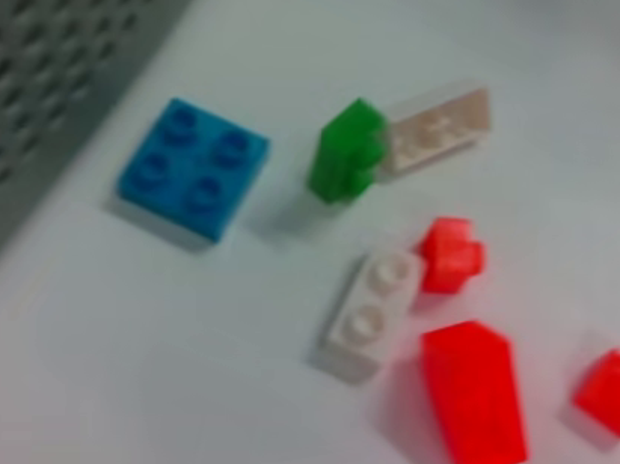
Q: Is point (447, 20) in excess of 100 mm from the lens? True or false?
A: true
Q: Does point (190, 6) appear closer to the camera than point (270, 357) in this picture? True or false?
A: false
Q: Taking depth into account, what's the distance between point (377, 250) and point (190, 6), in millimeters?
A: approx. 100 mm
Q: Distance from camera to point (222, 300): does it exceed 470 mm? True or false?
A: false
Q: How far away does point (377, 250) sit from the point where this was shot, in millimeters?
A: approx. 243 mm
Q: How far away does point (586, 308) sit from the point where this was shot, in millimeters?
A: approx. 252 mm
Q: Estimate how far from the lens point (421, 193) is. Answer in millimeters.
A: approx. 261 mm
